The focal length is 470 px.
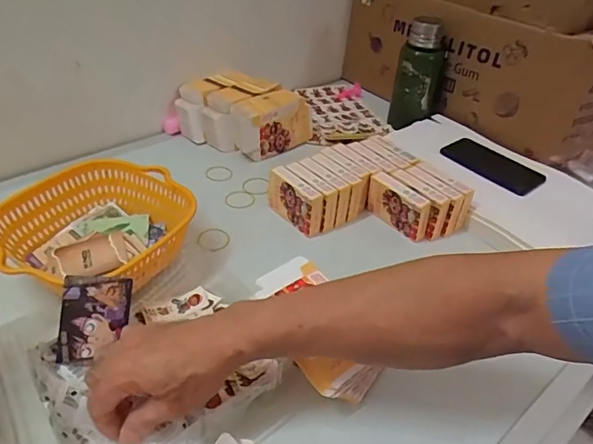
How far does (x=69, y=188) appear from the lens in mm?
639

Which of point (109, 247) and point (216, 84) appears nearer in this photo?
point (109, 247)

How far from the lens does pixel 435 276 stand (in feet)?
1.207

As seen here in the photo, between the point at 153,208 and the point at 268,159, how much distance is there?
0.865 feet

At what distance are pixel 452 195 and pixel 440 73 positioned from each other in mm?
442

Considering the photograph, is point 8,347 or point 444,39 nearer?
point 8,347

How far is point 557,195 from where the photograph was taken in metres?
0.750

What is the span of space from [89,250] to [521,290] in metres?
0.483

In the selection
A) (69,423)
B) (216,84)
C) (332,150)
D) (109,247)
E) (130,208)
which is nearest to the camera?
(69,423)

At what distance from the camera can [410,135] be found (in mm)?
916

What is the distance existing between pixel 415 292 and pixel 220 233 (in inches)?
14.44

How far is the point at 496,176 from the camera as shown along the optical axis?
2.593 ft

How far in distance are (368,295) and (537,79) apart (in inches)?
28.04

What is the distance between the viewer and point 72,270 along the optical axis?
55.6 centimetres

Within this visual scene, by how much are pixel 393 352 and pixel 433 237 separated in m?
0.344

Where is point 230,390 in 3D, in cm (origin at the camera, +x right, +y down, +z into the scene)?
(-6.3, 16.1, 45.3)

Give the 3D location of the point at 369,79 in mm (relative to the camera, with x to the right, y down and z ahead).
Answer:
(183, -360, 1196)

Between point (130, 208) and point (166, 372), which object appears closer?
point (166, 372)

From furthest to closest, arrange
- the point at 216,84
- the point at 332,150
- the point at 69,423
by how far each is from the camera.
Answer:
the point at 216,84, the point at 332,150, the point at 69,423

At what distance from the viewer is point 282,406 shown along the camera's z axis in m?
0.445

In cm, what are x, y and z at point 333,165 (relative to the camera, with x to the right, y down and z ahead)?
(5.5, -8.4, 71.0)

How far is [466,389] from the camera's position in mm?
471

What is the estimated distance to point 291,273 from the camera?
0.528 m
